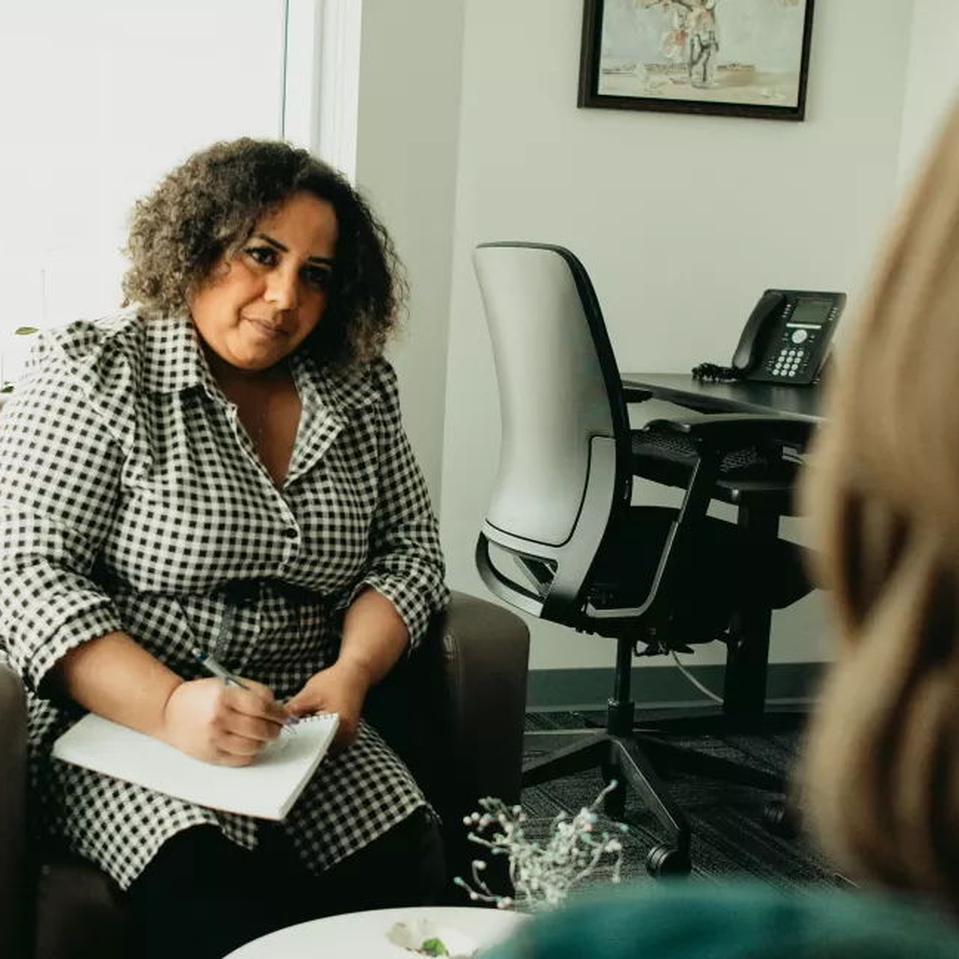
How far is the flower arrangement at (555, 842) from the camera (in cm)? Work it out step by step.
Opposite edges: (467, 833), (629, 833)
Actual size ~ 14.3 cm
Size in pixels = 629 - 467 = 162 px
Focal length ~ 1400 px
Distance = focal length * actual size / size in pixels = 1400 * 14.3 / 162 = 123.6 cm
